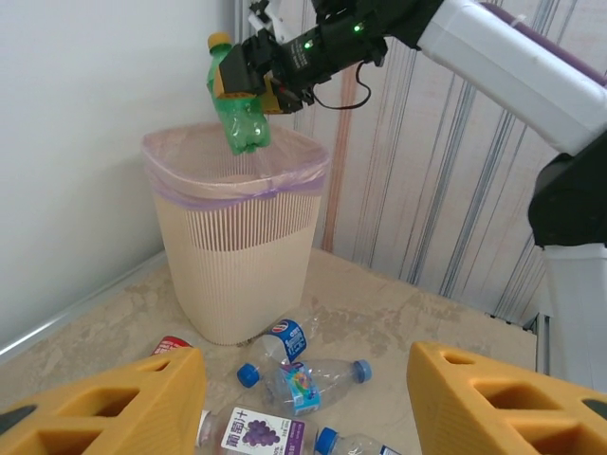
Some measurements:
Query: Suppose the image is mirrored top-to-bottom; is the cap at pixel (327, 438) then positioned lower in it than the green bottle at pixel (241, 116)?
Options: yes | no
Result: no
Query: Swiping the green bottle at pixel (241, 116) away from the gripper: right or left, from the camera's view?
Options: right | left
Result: left
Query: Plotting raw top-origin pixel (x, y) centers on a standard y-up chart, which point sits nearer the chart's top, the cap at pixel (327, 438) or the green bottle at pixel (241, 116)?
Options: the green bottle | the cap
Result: the cap
